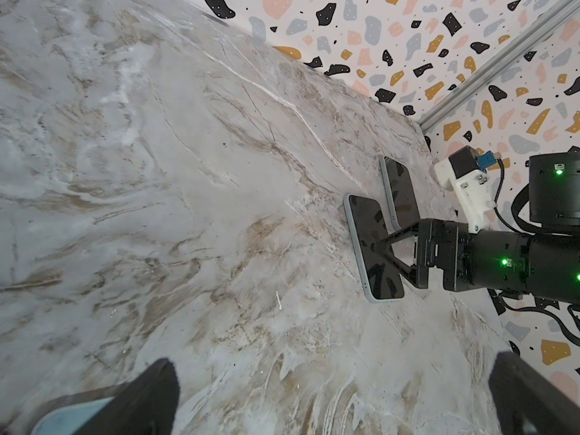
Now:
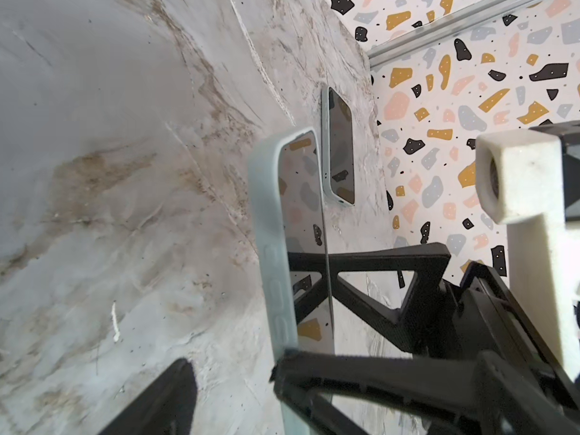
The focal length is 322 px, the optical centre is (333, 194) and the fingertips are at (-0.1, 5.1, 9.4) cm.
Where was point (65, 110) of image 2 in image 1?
[246, 203]
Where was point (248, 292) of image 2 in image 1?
[347, 294]
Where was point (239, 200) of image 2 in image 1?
[332, 238]
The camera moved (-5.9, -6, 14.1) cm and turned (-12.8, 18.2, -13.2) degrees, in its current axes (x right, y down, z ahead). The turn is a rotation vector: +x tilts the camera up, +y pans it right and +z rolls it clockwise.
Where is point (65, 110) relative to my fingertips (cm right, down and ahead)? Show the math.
In image 1: (246, 203)
Lens distortion: small
Corrected for the turn = (246, 203) rotated by (12.8, -18.2, 13.2) degrees = (127, 88)
Shift in x = 127 − 65 = 62 px
Pixels from centre = 127 − 333 = -206 px
Depth = (focal length × move right − pixels from centre × move ahead) / shift = (322 × (-5.9) − (-206) × 14.1) / 62 = (-1899.8 − (-2904.6)) / 62 = 1004.8 / 62 = 16.2 cm
Right of the camera ≈ -13.5 cm
Down from the camera ≈ -4.0 cm
Offset = (right, down, depth) − fingertips = (-13.5, -4.0, 16.2) − (-0.1, 5.1, 9.4) = (-13.4, -9.1, 6.8) cm
Would closing now pinch that exact spot? no
